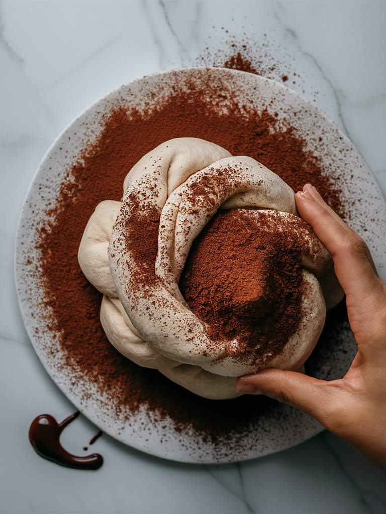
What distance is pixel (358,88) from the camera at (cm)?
32.3
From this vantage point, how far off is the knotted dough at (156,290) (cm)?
23.5
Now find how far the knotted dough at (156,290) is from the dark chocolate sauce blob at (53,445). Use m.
0.168
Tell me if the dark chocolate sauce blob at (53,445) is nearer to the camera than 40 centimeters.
yep
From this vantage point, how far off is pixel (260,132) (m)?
0.304
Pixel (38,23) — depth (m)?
0.322
